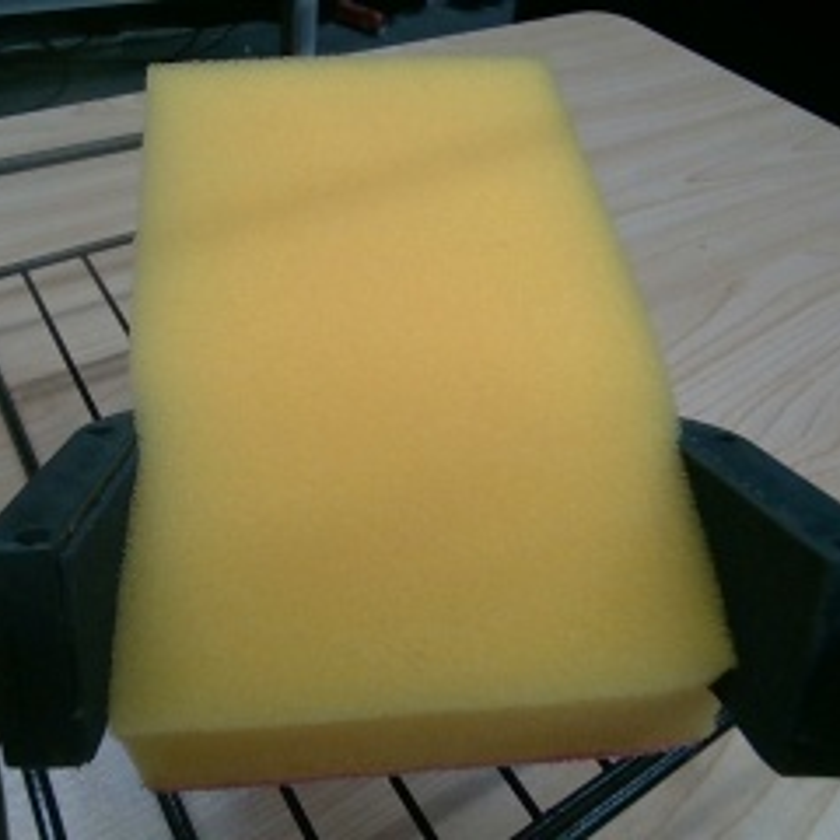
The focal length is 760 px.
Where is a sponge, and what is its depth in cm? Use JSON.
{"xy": [421, 586], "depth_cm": 8.1}
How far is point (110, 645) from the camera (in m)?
0.08
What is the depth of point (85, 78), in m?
1.81
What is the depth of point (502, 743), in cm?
7.8
